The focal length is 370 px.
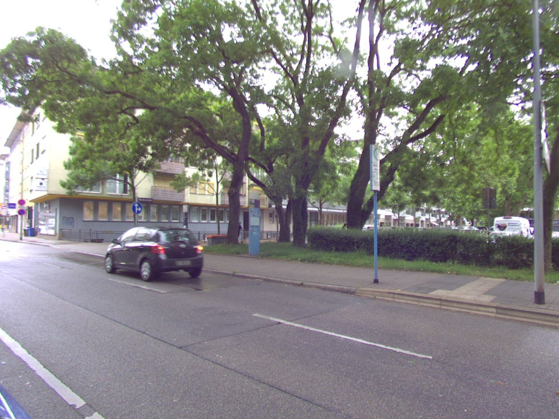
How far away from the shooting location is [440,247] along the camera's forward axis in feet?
44.0

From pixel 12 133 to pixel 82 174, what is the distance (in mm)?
43299

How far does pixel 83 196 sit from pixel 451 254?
30.7 meters

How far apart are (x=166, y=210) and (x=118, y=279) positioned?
113ft

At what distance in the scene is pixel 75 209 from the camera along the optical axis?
33661 mm

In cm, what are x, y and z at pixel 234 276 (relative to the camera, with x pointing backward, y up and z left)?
(-1164, -205, 140)

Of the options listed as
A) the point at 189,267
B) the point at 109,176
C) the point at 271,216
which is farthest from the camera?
the point at 271,216

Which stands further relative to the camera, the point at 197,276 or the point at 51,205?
the point at 51,205

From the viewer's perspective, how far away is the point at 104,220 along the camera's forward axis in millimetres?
35651

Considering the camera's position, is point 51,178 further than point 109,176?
Yes

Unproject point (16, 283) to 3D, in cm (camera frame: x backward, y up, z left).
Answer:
(-925, -178, 644)

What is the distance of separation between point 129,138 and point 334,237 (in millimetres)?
15766

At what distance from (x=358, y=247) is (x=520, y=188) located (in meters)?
45.8

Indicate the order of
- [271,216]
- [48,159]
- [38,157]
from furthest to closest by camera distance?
[271,216] → [38,157] → [48,159]

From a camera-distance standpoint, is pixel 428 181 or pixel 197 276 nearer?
pixel 197 276

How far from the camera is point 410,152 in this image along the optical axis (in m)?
19.7

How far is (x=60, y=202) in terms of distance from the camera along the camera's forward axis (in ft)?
108

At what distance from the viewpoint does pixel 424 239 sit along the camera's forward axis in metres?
13.7

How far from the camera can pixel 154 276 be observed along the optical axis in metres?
9.66

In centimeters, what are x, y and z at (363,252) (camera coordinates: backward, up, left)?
(-1538, -178, -354)

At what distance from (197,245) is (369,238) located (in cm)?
777

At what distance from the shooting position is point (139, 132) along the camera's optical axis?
24.1 m

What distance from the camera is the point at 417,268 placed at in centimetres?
1118
